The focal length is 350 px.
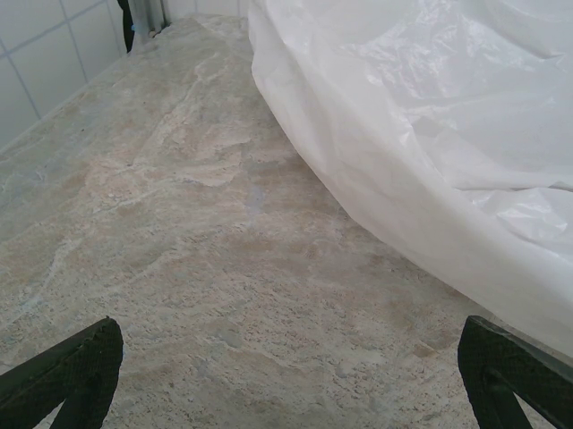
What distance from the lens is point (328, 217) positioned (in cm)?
20.3

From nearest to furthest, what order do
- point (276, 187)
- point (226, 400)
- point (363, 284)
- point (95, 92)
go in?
point (226, 400)
point (363, 284)
point (276, 187)
point (95, 92)

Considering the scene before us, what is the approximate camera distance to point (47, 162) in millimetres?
230

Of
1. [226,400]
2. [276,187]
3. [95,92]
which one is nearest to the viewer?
[226,400]

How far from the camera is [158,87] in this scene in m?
0.313

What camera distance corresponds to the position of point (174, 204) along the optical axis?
0.206 meters

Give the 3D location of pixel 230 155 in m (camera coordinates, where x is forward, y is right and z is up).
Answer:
(0.242, -0.038, 0.042)

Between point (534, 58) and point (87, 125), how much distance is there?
0.333 metres

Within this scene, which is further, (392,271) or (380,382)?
(392,271)

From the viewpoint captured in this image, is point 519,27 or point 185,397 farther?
point 519,27

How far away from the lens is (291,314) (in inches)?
6.24

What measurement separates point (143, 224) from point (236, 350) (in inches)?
3.60

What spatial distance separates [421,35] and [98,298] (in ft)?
0.858

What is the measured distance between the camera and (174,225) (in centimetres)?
19.4

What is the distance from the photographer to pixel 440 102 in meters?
0.248

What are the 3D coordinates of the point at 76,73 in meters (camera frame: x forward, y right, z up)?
(0.374, -0.225, 0.154)

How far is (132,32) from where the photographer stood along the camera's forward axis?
46.7 centimetres

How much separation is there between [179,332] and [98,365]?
6.7 cm

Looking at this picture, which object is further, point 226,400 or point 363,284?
point 363,284

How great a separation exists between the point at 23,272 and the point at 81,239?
2.9 centimetres

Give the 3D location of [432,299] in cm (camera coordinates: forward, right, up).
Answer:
(16.6, 7.0, -4.0)

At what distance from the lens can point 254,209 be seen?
8.11 inches

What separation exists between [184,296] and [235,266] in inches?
1.11
